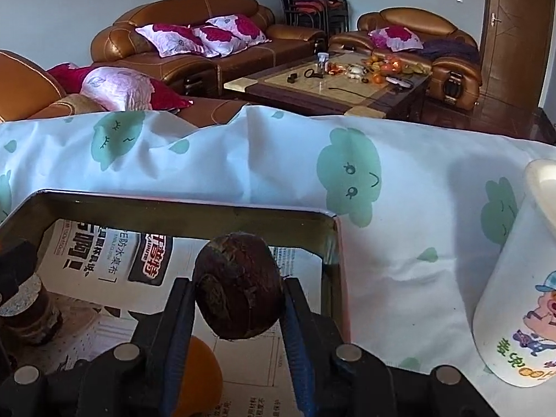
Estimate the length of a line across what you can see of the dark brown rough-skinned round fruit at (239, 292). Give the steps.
Real span ≈ 3.7 cm
Opposite edges: (219, 236), (256, 336)
Span in pixels = √((256 - 219)² + (336 - 236)²) = 107 px
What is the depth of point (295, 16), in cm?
353.2
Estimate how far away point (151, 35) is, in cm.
218.6
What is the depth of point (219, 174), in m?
0.217
